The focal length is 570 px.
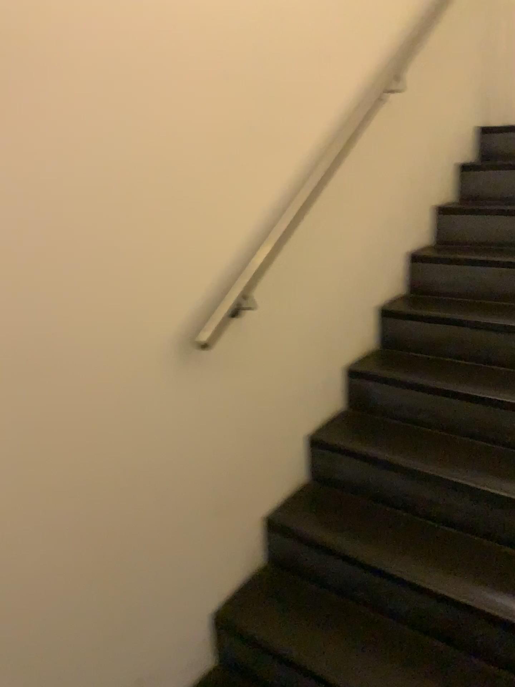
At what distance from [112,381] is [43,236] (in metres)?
0.35

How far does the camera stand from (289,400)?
6.12ft

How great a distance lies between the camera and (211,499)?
5.27 feet

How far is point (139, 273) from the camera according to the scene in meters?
1.27

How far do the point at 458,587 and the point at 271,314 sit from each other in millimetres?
895

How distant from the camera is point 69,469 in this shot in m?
1.19

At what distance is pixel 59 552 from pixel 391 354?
56.4 inches

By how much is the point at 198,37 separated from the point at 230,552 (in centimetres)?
139

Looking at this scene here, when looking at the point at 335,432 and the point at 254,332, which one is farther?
the point at 335,432

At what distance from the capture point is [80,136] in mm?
1099

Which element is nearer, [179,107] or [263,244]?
[179,107]

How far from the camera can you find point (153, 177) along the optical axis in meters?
1.26

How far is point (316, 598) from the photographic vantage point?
1.69 m

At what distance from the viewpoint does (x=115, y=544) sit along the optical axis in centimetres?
133

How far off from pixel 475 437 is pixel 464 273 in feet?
2.34

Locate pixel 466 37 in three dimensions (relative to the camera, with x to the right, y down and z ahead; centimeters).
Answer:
(100, -141, 272)

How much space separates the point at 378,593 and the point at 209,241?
107cm

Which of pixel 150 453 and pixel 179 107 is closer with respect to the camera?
pixel 179 107

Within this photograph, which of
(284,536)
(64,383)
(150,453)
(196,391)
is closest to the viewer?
(64,383)

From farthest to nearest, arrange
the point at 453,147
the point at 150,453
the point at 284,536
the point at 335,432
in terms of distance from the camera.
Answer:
the point at 453,147 > the point at 335,432 > the point at 284,536 > the point at 150,453

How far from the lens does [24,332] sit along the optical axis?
3.49ft

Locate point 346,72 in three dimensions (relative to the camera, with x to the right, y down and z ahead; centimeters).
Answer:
(29, -85, 186)

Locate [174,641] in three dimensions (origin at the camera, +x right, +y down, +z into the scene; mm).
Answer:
(-223, 830, 1559)
